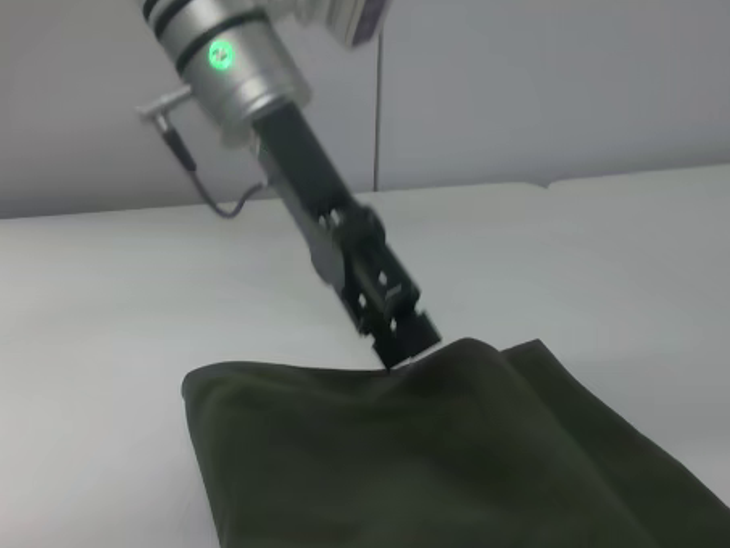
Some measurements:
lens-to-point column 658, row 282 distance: 29 in
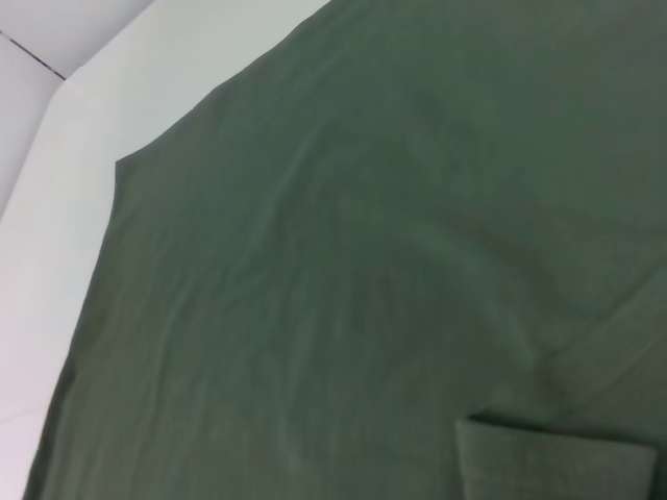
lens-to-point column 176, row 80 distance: 27 in
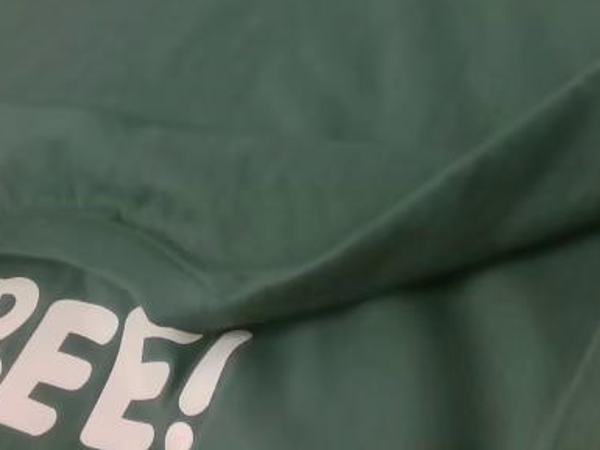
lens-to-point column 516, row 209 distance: 12 in
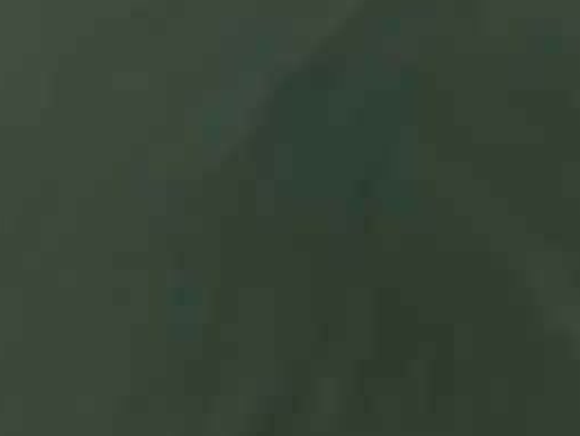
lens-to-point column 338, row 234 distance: 15 in
